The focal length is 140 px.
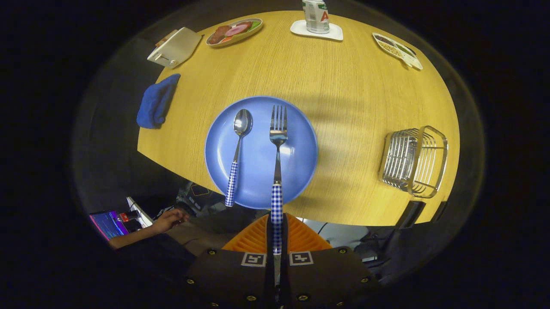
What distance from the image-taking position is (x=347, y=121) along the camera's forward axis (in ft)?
0.701

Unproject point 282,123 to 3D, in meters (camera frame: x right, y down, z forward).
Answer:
(0.007, -0.062, 0.204)

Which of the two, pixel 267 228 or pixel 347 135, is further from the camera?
pixel 347 135

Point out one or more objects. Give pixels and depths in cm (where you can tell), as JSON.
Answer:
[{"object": "white toaster", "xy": [175, 47]}, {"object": "divided snack dish", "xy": [397, 49]}, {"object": "spoon", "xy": [242, 122], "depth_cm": 23.8}, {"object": "blue plate", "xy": [300, 163], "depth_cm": 22.2}, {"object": "white coaster", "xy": [335, 35]}, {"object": "blue cloth", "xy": [157, 103]}]

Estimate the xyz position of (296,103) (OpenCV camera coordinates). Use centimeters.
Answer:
(3.4, -11.7, 23.4)

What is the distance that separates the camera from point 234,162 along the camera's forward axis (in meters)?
0.240

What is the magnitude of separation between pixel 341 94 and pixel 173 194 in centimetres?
152.8

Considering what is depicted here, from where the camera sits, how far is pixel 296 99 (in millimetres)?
233

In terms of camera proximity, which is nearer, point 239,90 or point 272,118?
point 272,118

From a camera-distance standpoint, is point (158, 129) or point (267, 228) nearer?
point (267, 228)

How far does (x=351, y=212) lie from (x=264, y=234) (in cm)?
19.7

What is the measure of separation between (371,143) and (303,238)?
0.691 ft

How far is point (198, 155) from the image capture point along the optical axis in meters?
0.293

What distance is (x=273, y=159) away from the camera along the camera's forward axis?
24.2 centimetres

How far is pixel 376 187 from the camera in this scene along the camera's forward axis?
20.8cm

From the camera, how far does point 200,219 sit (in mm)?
320

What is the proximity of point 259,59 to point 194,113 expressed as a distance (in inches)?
8.54

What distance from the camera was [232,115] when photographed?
0.242 meters
